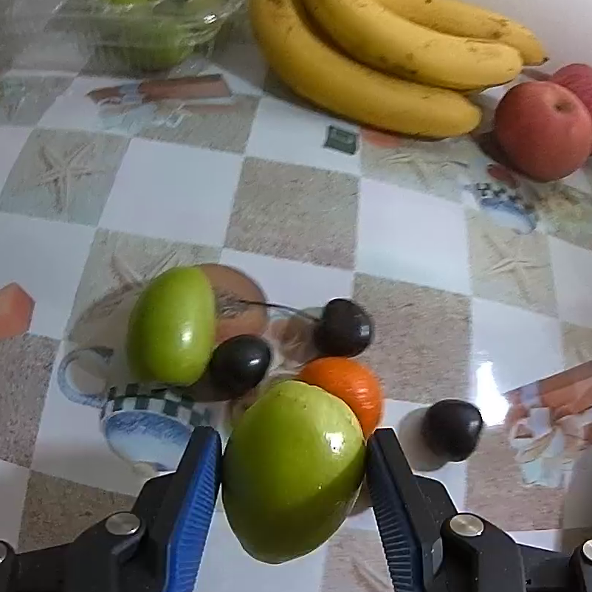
How wide does the green apple located at [294, 457] measure?
A. 2 cm
B. 4 cm
B
What's the depth to the green apple located at [294, 457]?
A. 11 cm
B. 7 cm
A
